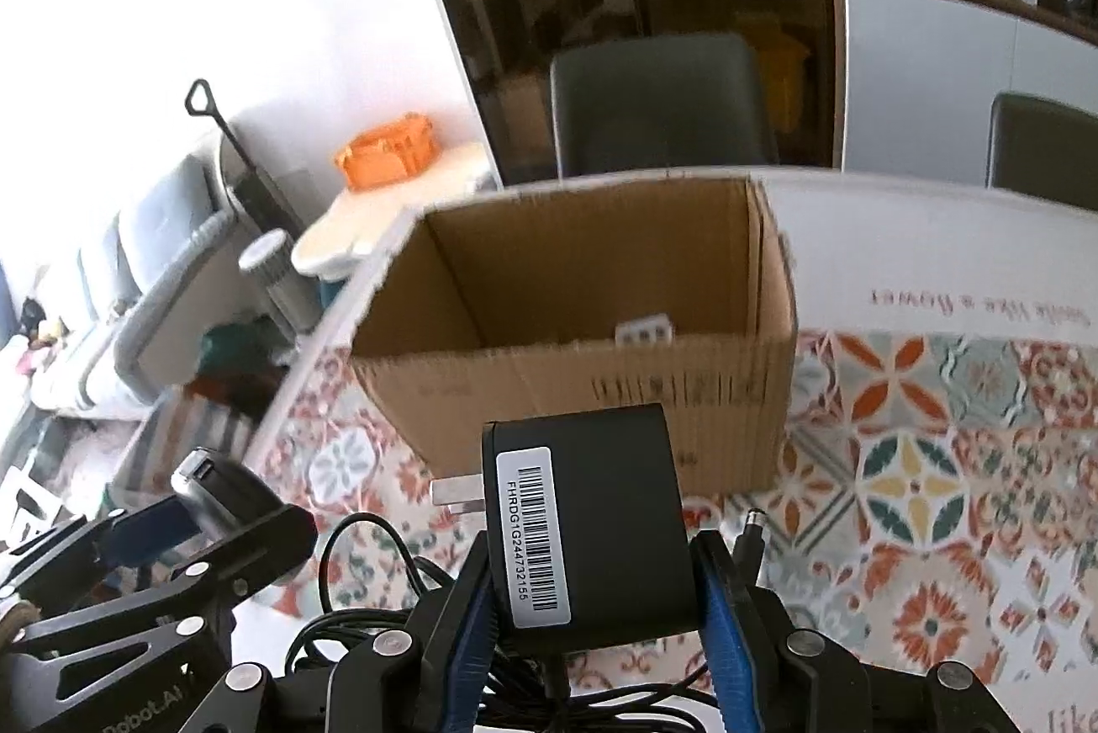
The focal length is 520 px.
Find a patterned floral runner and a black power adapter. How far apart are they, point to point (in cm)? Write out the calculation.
Patterned floral runner: at (1017, 508), depth ≈ 27.4 cm
Black power adapter: at (588, 539), depth ≈ 10.5 cm
Gap in the image plane ≈ 30.3 cm
Depth gap = 27.4 - 10.5 = 16.9 cm
Total distance = sqrt(gap in the image plane^2 + depth gap^2) = sqrt(30.3^2 + 16.9^2) = 34.7 cm
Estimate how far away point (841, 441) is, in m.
0.341
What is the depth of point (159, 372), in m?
1.313
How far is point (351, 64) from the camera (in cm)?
125.9
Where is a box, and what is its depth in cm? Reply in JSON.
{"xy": [494, 315], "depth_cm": 41.6}
